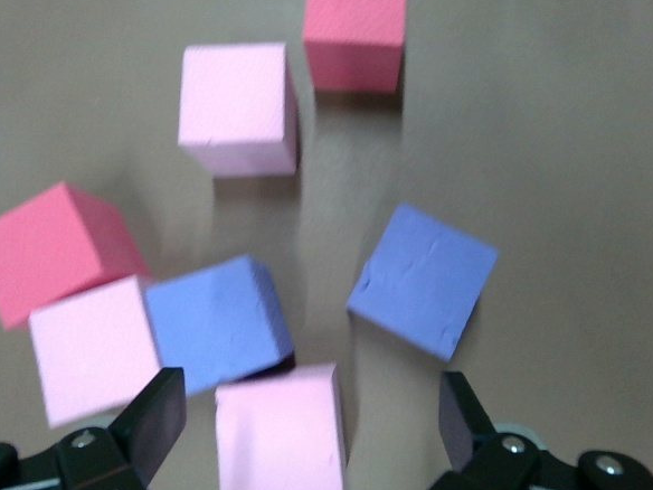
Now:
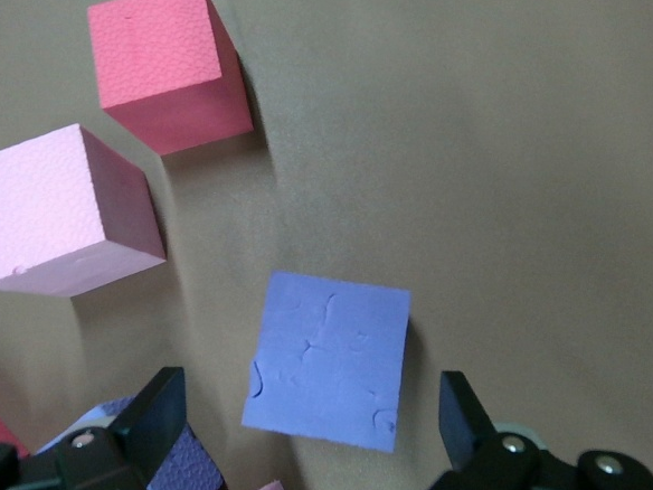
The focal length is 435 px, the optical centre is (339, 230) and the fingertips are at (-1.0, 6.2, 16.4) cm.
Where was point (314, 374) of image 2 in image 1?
[409, 287]
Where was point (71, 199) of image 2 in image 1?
[264, 101]
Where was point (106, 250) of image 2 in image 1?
[275, 149]
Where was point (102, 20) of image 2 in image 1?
out of view
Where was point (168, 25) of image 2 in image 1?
out of view
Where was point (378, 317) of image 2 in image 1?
[470, 261]
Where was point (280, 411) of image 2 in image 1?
[377, 304]
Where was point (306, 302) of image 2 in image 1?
[420, 233]
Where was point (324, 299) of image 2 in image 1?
[434, 236]
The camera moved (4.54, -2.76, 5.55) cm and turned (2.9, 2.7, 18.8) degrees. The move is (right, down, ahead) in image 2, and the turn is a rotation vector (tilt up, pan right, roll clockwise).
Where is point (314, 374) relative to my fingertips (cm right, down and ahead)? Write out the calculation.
Same point in image 1: (409, 287)
Lens distortion: small
Without the rotation = (409, 287) rotated by (-2.9, -2.7, -18.8) degrees = (407, 286)
Disparity in x = 407 - 314 = 93 px
Pixels from centre = 407 - 339 = 68 px
Depth = (focal length * move right - pixels from centre * move ahead) / disparity = (435 * 4.54 - 68 * 5.55) / 93 = (1974.9 - 377.4) / 93 = 1597.5 / 93 = 17.2 cm
Right of the camera = (x - centre x) * depth / focal length = (314 - 339) * 17.2 / 435 = -1.0 cm
Down from the camera = (y - centre y) * depth / focal length = (374 - 230) * 17.2 / 435 = 5.7 cm
From the fingertips = (right, down, depth) - fingertips = (-1.0, 5.7, 17.2) - (-1.0, 6.2, 16.4) = (0.0, -0.5, 0.8) cm
Between the fingers? maybe
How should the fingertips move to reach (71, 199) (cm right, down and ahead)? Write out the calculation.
Same point in image 1: (264, 101)
Lens distortion: small
Without the rotation = (264, 101) rotated by (-2.9, -2.7, -18.8) degrees = (210, 157)
Disparity in x = 210 - 71 = 139 px
Pixels from centre = 210 - 339 = -129 px
Depth = (focal length * move right - pixels from centre * move ahead) / disparity = (435 * 4.54 - (-129) * 5.55) / 139 = (1974.9 - (-715.95)) / 139 = 2690.85 / 139 = 19.4 cm
Right of the camera = (x - centre x) * depth / focal length = (71 - 339) * 19.4 / 435 = -12.0 cm
Down from the camera = (y - centre y) * depth / focal length = (199 - 230) * 19.4 / 435 = -1.4 cm
From the fingertips = (right, down, depth) - fingertips = (-12.0, -1.4, 19.4) - (-1.0, 6.2, 16.4) = (-11.0, -7.6, 3.0) cm
Between the fingers? no
